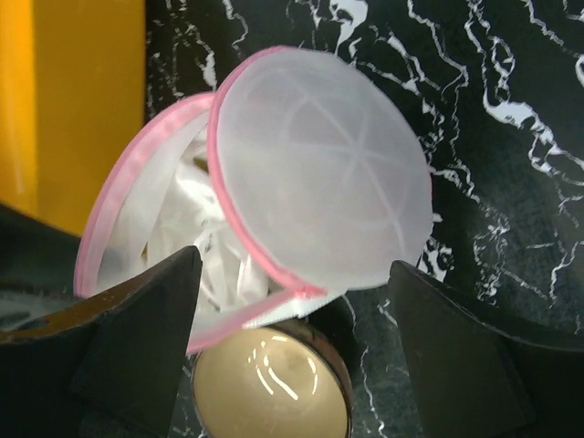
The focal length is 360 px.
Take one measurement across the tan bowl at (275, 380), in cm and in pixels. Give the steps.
Actual size ≈ 12.5 cm
Opposite edges: (192, 378), (349, 378)
Size in the image = 349 - 192 = 157 px
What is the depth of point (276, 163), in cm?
18.6
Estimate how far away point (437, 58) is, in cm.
25.3
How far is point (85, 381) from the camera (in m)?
0.070
